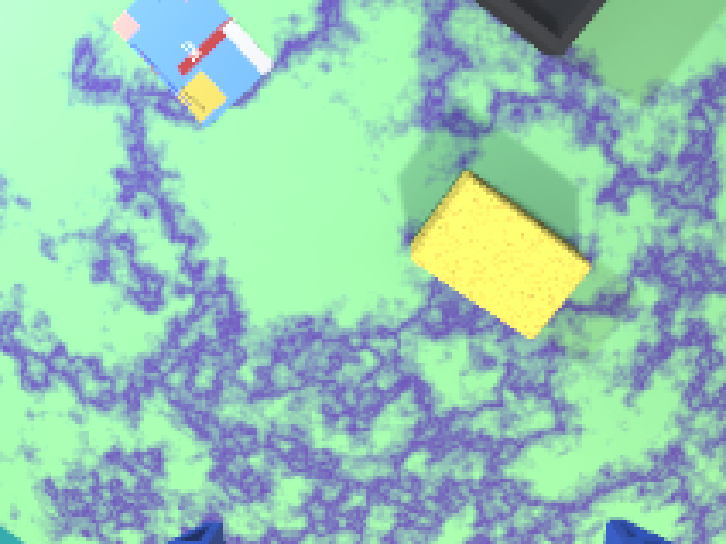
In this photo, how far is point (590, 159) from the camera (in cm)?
41.0

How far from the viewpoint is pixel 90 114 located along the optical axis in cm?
41.0

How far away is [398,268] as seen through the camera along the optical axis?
0.44m

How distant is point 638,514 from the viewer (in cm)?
49.1

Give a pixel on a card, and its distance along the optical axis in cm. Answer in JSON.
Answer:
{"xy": [193, 42], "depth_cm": 39.5}

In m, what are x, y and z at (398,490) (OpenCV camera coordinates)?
(0.024, 0.153, 0.488)

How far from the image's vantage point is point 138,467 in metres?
0.49

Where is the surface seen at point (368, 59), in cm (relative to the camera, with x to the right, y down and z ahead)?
(0.1, -12.0, 39.7)

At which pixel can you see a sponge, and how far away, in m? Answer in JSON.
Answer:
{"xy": [498, 254], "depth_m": 0.397}

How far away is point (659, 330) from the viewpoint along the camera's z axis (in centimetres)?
44.3

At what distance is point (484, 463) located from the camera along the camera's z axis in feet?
1.57

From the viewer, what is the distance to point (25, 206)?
1.407ft
